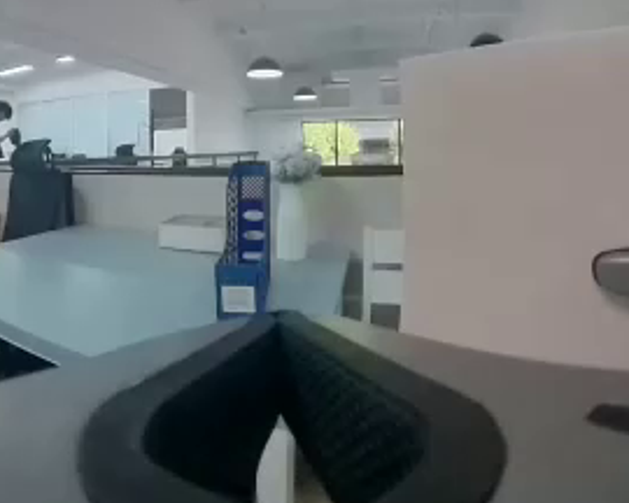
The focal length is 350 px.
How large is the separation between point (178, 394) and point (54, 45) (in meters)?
4.47

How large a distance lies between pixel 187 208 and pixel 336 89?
5881 mm

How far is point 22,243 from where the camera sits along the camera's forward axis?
3.548ft

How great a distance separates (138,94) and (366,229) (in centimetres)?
553.5

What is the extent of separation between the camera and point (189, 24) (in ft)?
14.49

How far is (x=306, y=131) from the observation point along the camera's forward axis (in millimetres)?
6597

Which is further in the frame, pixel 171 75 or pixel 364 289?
pixel 171 75

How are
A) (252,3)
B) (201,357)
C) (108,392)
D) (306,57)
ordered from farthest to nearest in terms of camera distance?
(306,57) → (252,3) → (201,357) → (108,392)

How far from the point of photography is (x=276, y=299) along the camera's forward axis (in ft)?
2.69

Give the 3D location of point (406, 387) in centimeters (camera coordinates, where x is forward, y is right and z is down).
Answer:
(8.1, 2.0, 3.1)

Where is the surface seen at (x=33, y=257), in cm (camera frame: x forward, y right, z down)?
(96.5, -89.1, 7.8)

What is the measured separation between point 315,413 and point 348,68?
22.529 feet

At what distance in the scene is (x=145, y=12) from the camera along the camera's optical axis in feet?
11.84

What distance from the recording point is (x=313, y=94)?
6.39 meters

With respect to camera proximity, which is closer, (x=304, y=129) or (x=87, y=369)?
(x=87, y=369)

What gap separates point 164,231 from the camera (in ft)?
3.74

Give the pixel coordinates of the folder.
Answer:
(555,185)

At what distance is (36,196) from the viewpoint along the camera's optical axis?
1.29m

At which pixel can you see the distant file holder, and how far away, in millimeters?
(248,229), 879 millimeters
